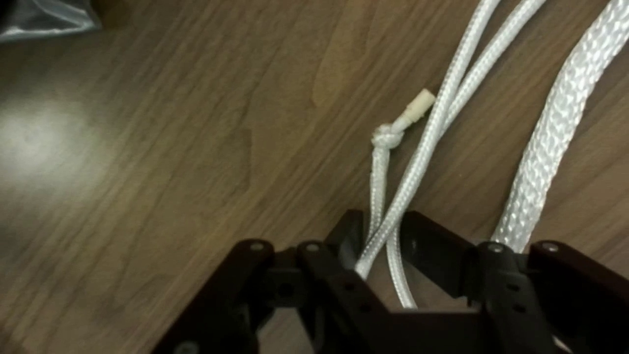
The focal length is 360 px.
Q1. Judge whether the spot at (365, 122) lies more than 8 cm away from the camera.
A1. yes

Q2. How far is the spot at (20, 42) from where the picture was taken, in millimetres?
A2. 144 mm

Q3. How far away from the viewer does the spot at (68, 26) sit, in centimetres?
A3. 13.5 cm

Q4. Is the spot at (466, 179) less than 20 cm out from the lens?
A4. yes

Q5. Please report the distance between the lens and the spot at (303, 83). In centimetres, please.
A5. 14.8 cm

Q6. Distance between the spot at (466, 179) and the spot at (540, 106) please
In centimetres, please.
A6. 4.2 cm

